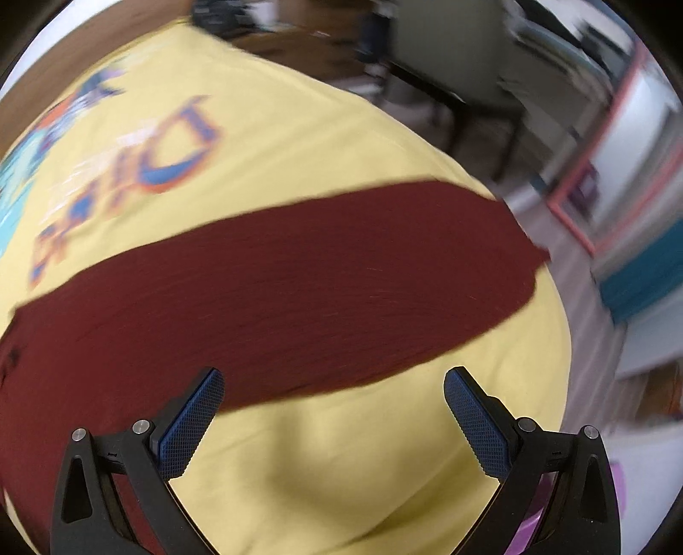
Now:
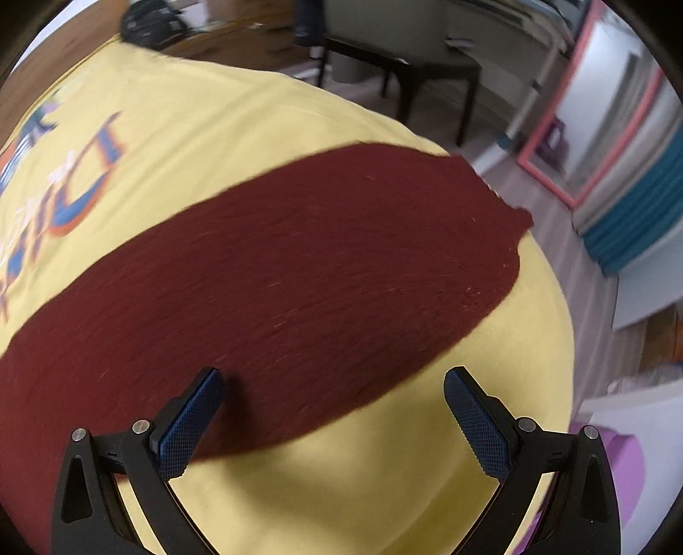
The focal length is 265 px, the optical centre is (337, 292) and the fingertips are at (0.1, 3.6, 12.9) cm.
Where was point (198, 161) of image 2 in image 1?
[302, 163]
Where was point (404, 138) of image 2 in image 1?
[463, 178]
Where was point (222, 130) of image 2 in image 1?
[324, 141]
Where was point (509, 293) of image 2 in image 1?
[519, 310]
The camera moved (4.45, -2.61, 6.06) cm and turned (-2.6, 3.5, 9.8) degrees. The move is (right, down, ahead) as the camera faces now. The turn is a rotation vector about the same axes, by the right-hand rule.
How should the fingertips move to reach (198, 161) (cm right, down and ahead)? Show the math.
Match in image 1: (302, 163)
Lens distortion: too large to triangulate
Depth by eye ≈ 18.4 cm
Right of the camera ≈ -11.9 cm
Down from the camera ≈ -11.2 cm
From the fingertips = (right, down, depth) − fingertips = (-11.9, -11.2, 18.4) − (0.1, 3.6, 12.9) = (-12.0, -14.8, 5.5) cm
Between the fingers? no
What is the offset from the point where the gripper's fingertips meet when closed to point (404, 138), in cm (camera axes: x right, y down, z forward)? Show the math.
Match in image 1: (463, 178)
Lens distortion: too large to triangulate
Depth by eye ≈ 21.7 cm
Right of the camera ≈ 6.5 cm
Down from the camera ≈ -14.8 cm
From the fingertips = (right, down, depth) − fingertips = (6.5, -14.8, 21.7) − (0.1, 3.6, 12.9) = (6.4, -18.4, 8.8) cm
Between the fingers? no
